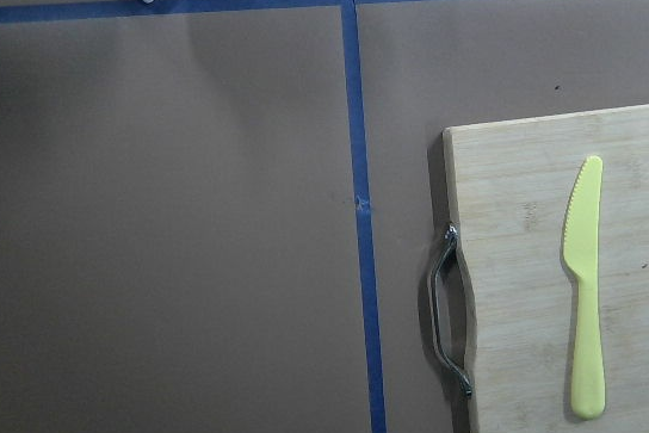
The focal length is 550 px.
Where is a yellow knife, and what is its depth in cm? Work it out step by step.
Position in the image: (581, 222)
Opposite edges: (582, 165), (585, 418)
Span in the image = √((585 − 582)² + (418 − 165)²) = 253 px
Physical span ≈ 16.8 cm
Depth = focal length × physical span ÷ span in the image = 550 × 16.8 ÷ 253 = 36.5 cm
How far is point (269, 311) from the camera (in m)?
0.357
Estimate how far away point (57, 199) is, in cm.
33.8
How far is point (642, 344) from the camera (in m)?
0.372
